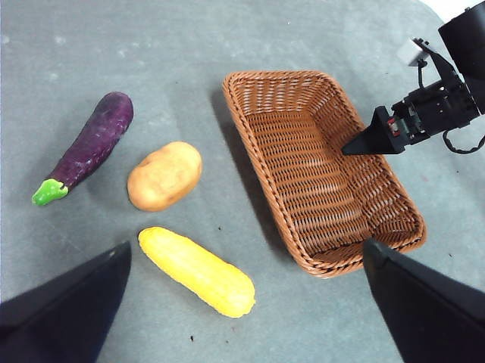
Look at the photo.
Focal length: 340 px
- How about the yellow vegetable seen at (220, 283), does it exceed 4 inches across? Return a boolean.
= False
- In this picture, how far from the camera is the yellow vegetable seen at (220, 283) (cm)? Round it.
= 33
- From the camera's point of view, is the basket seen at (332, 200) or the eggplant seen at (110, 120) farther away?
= basket
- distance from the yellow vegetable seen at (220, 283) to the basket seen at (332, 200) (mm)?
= 217
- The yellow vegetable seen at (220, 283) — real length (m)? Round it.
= 0.13
